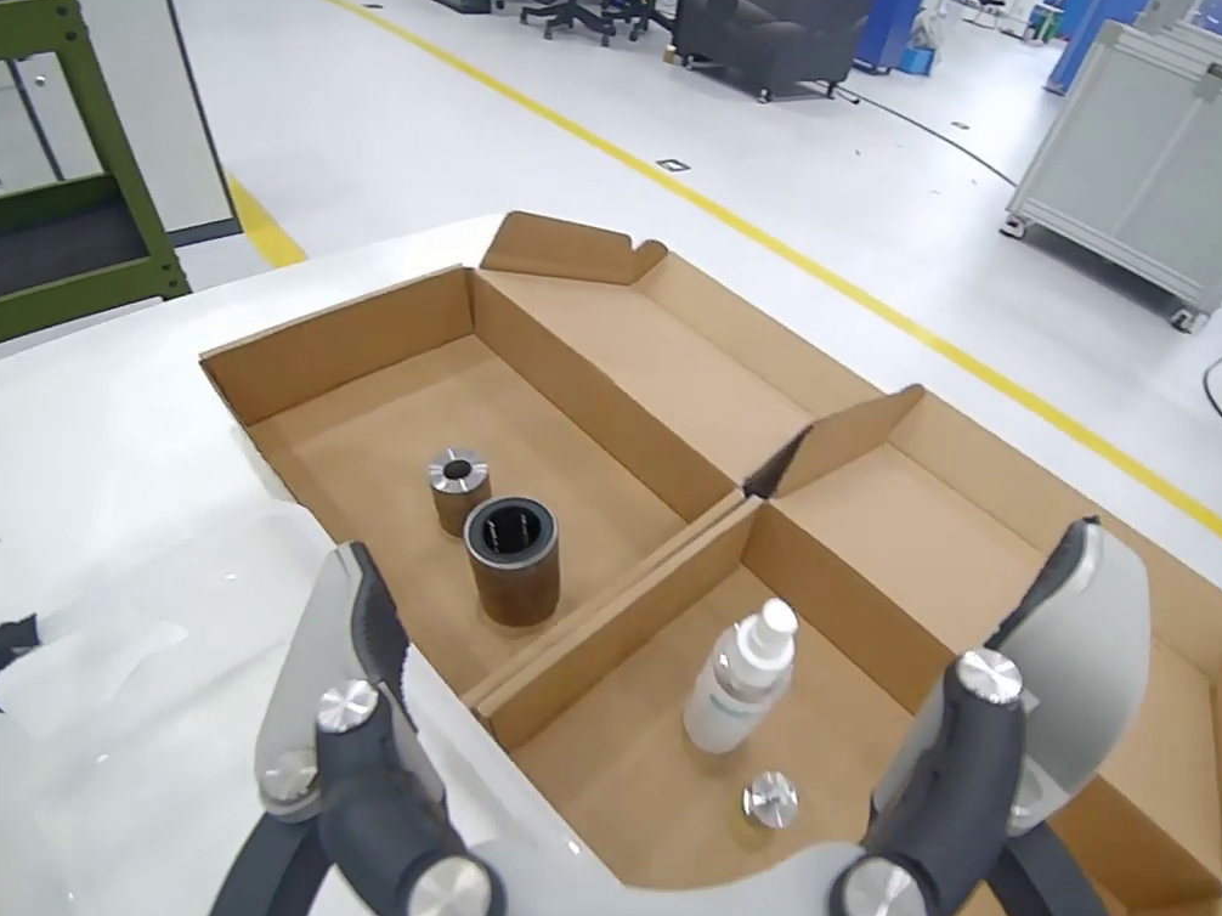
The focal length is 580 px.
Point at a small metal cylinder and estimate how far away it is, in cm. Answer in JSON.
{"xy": [510, 535], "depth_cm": 34.6}
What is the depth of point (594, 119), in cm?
246.1
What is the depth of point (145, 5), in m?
1.188
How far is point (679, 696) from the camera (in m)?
0.354
